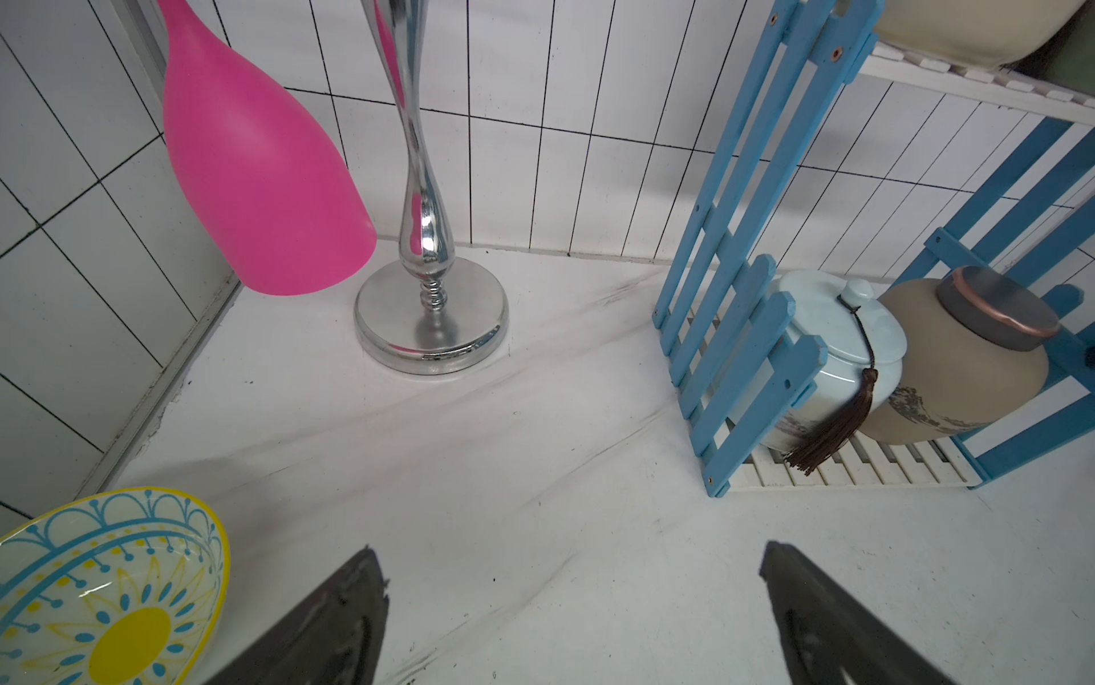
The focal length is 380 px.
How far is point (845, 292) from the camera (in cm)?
28.7
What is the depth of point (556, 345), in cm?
40.0
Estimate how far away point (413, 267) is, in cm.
32.7
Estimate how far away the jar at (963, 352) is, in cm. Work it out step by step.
True size ≈ 12.6 cm
Opposite edges: (951, 434), (976, 267)
Apparent size = √((976 - 951)² + (434 - 267)²) = 169 px
Depth = focal length × true size / apparent size = 380 × 12.6 / 169 = 28.3 cm
